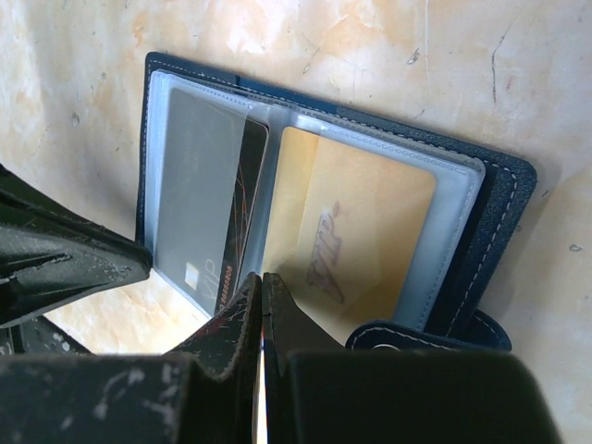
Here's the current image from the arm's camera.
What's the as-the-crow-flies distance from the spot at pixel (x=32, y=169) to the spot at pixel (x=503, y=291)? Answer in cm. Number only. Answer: 30.9
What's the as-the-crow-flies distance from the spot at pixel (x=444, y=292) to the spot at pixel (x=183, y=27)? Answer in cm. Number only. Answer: 14.3
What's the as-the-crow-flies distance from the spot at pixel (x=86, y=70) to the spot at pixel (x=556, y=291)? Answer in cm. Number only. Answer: 23.5
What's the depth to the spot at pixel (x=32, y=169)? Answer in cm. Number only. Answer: 28.3
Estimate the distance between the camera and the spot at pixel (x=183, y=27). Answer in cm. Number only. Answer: 16.3
